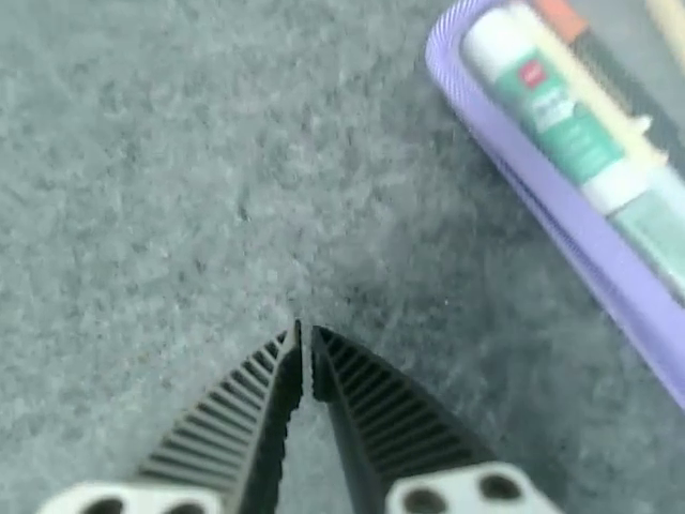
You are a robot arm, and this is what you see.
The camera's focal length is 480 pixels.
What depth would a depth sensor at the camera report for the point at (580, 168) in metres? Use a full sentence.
The point at (580, 168) has a depth from the camera of 0.162 metres.

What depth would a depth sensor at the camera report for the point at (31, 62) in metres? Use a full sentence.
From the viewpoint of this photo, the point at (31, 62) is 0.207 metres away.

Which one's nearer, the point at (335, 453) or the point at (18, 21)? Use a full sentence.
For the point at (335, 453) versus the point at (18, 21), closer to the camera is the point at (335, 453).

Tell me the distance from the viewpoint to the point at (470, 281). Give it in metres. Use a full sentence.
The range from the camera to the point at (470, 281) is 0.168 metres.

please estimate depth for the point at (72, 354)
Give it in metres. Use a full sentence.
From the lens, the point at (72, 354) is about 0.171 metres away.

